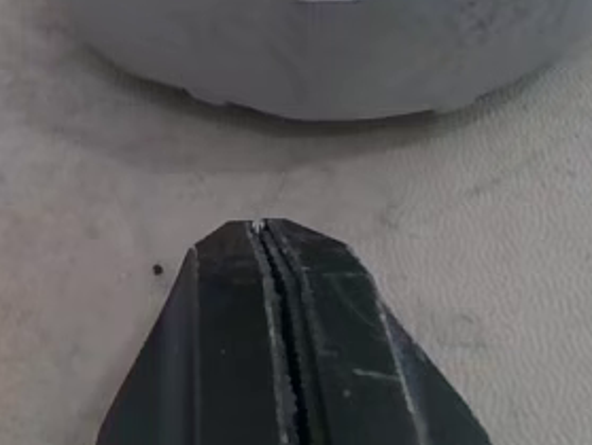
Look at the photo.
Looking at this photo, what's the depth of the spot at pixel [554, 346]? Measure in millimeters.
92 mm
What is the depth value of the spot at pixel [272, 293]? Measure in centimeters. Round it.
8 cm
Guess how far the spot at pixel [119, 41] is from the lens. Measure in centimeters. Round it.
11 cm
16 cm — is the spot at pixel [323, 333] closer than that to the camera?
Yes
